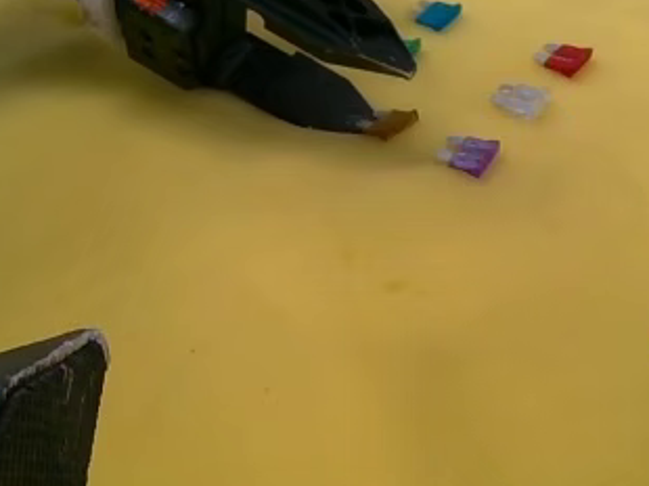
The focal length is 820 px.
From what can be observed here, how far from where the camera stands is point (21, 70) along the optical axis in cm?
32.6

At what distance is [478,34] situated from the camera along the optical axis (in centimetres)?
35.0

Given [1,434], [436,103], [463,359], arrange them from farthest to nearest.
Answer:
[436,103], [463,359], [1,434]

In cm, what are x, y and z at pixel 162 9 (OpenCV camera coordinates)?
(-5.8, -8.3, 29.8)

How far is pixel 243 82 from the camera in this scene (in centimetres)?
31.8

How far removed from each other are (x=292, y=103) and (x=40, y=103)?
9.4 cm

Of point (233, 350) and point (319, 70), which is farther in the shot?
point (319, 70)

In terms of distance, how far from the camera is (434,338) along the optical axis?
23.2cm

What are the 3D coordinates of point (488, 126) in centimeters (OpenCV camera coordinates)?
(6.0, -4.2, 30.5)

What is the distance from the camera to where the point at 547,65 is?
1.089ft

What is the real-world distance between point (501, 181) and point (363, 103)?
0.207 feet

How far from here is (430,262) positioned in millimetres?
254

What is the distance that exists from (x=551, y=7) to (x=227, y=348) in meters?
0.230

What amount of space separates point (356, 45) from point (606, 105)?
0.102 meters

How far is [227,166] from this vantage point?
28.2 cm

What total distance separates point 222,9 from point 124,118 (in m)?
0.054

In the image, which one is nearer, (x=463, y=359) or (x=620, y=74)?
(x=463, y=359)

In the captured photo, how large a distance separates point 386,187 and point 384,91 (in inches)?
2.27

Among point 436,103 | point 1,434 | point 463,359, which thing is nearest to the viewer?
point 1,434

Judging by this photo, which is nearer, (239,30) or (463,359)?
(463,359)

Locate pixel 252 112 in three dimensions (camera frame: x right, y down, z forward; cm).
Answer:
(-2.7, -4.9, 31.3)

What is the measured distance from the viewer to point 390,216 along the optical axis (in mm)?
268

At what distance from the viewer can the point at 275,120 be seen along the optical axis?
0.308 meters
